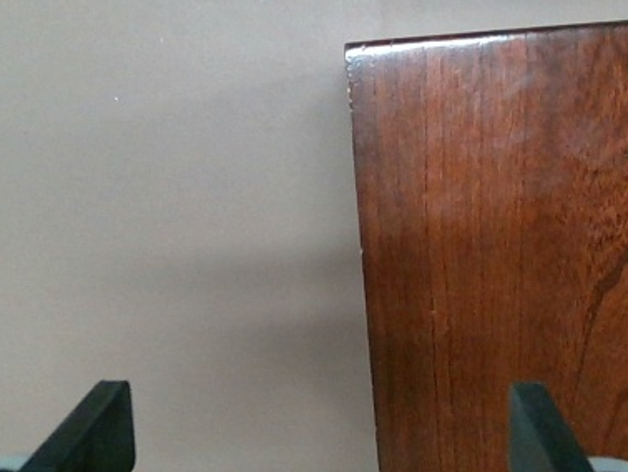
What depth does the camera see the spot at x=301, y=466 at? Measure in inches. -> 24.0in
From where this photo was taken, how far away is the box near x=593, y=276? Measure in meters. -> 0.356m
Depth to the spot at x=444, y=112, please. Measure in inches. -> 13.5in
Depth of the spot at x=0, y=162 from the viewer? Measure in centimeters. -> 56.6cm
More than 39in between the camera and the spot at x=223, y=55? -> no
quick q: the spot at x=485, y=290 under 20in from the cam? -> yes
